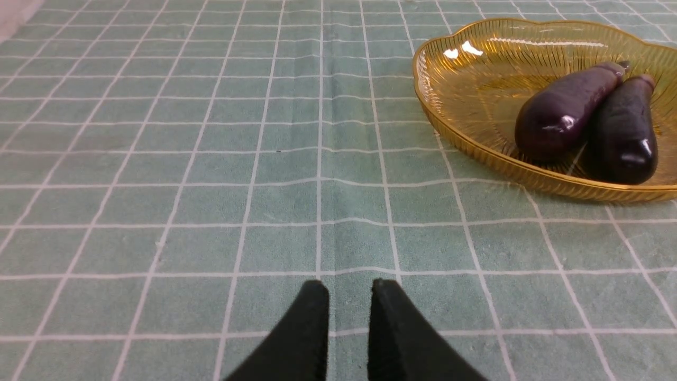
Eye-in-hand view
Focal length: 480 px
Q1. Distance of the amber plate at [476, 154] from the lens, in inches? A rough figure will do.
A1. 13 inches.

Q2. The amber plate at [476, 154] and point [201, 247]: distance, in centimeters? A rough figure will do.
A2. 19 centimeters

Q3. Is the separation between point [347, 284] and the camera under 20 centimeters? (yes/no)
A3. no

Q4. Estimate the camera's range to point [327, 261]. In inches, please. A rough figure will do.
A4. Its depth is about 11 inches.

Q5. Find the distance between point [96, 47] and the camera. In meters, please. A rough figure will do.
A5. 0.47 meters or so.

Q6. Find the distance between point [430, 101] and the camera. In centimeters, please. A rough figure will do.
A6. Point [430, 101] sits about 39 centimeters away.

